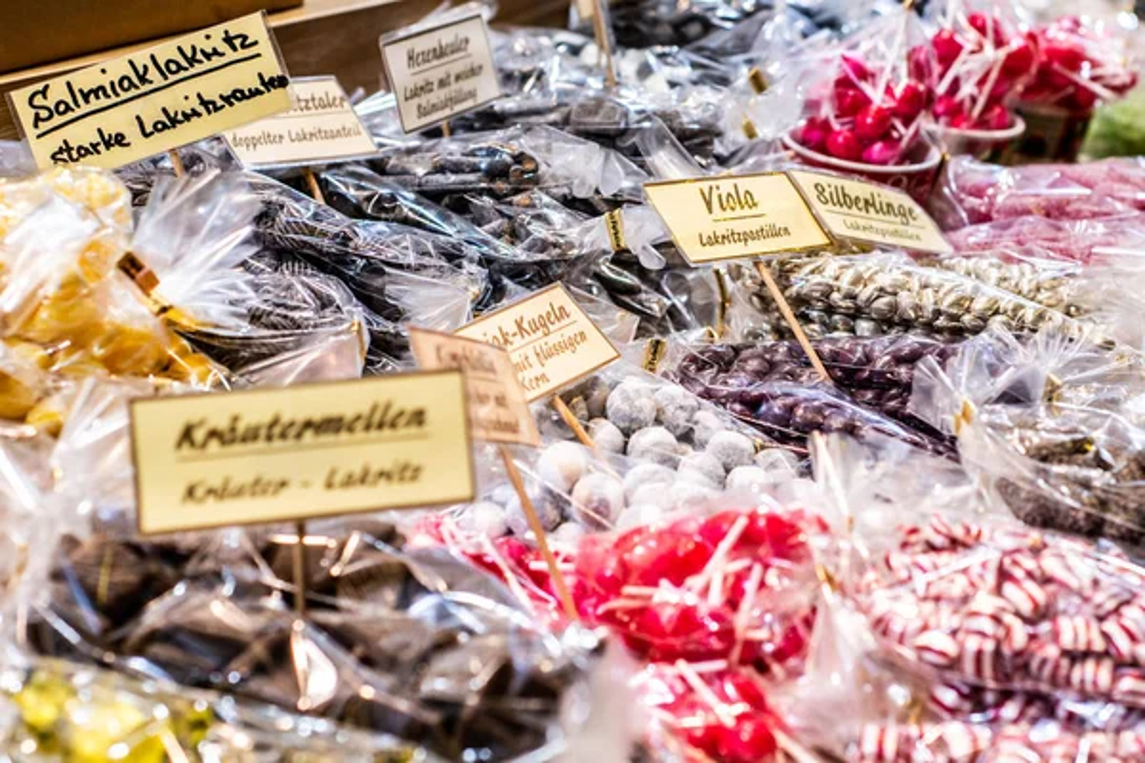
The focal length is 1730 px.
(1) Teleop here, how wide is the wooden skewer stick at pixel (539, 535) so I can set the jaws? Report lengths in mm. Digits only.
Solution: 3
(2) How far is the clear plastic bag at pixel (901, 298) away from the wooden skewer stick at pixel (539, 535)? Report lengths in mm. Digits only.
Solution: 246
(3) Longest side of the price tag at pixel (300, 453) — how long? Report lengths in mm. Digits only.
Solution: 100
